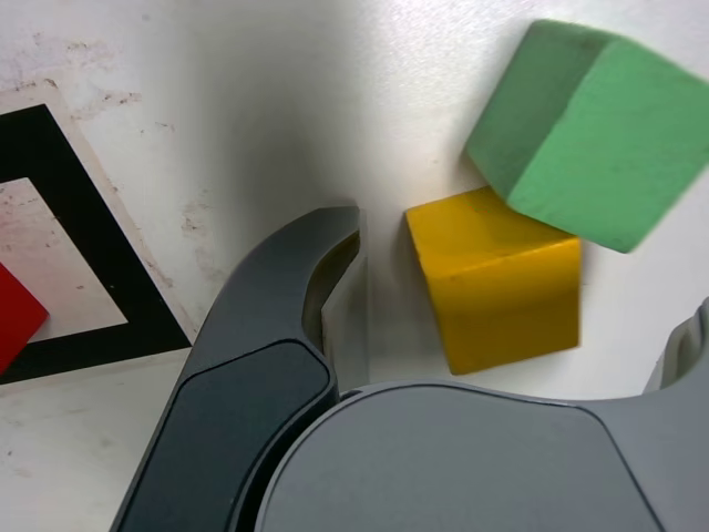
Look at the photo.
How far does the green cube near (587, 128) lie from the point of view of this shot? Use centimeters. Number only. -> 9.4
How far does the yellow cube near (499, 284) lie from the point of view of this shot? Use centimeters. Number only. -> 11.5
Find the depth of pixel (68, 486). Use centimeters. Number only. -> 22.9
How far apart are the yellow cube near (499, 284) and the green cube near (587, 128) in real space, point to point? Use centimeters. Number only. -> 4.3
What distance is pixel (201, 59) from the camera at? Use centimeters. Number only. -> 11.6
Depth to pixel (342, 123), please. Use centimeters. Number only. -> 12.8
Calculate the distance from pixel (342, 123) to pixel (205, 382). Use centimeters. Number only. -> 8.6
